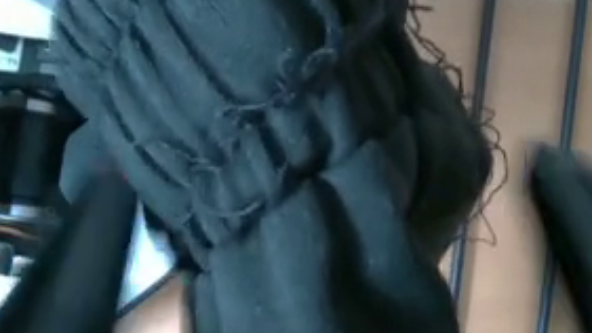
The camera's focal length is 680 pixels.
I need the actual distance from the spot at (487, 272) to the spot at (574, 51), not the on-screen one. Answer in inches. 15.6 in
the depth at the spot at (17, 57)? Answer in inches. 39.4 in
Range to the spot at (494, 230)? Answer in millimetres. 1140 mm
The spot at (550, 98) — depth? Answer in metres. 1.146 m
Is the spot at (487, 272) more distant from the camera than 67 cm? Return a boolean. True
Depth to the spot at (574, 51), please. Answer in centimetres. 114.4 cm
